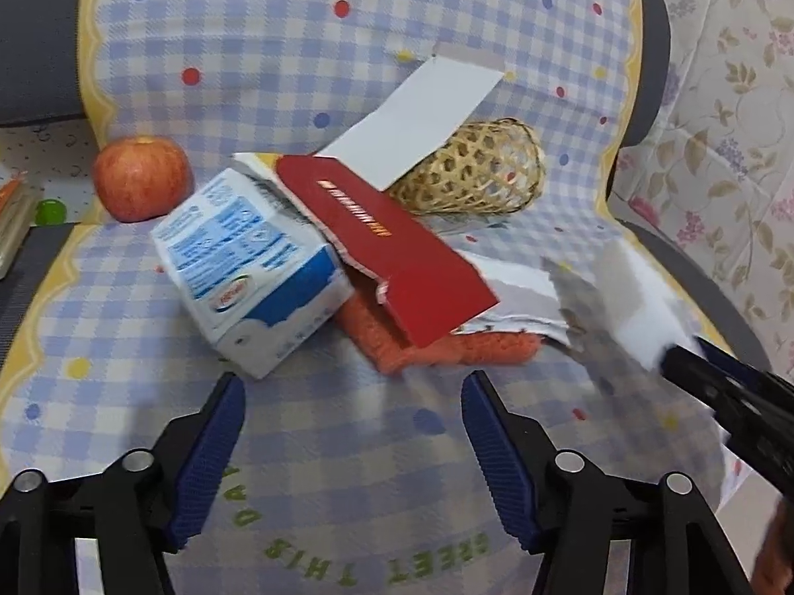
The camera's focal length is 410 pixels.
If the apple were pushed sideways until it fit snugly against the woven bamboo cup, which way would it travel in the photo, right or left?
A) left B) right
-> B)
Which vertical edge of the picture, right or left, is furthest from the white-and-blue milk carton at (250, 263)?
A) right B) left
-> A)
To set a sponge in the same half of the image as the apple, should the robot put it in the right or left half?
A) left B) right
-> A)
